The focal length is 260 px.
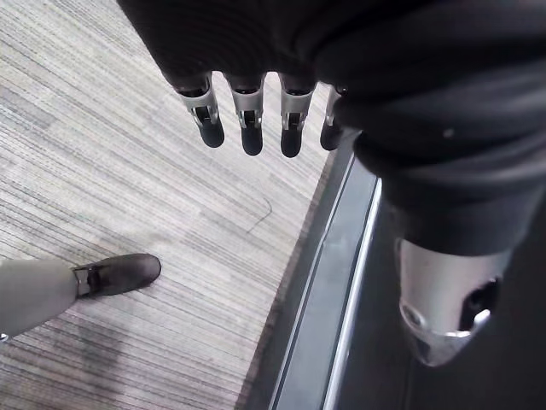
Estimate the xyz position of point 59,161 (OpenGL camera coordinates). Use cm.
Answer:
(-41.9, 9.7, -49.0)

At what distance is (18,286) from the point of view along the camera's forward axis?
0.783 ft

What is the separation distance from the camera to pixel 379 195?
675 mm

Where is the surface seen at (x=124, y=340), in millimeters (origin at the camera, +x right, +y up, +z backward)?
(-284, -229, -470)

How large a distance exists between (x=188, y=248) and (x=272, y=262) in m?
0.20

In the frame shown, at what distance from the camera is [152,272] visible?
19.05 inches

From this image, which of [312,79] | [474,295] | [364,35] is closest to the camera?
[364,35]

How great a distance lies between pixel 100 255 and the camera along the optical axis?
48.5cm

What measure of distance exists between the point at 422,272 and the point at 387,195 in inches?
1.07

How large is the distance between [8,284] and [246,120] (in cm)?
26.1

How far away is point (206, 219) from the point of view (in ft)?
1.93

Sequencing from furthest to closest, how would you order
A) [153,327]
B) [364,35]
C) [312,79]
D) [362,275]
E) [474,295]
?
1. [362,275]
2. [153,327]
3. [312,79]
4. [474,295]
5. [364,35]

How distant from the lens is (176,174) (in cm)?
58.4

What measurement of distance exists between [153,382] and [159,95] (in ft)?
1.98

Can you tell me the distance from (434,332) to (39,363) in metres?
0.59

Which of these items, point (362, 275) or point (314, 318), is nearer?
point (314, 318)

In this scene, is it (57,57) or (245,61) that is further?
(57,57)

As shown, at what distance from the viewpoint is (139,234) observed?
1.710 ft

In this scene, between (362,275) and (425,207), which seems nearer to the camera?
(425,207)

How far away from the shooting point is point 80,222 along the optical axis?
48.3cm

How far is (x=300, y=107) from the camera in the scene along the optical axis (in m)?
0.14

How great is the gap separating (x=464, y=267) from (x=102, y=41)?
78.8cm

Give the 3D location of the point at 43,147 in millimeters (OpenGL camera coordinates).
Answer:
(-444, 123, -483)
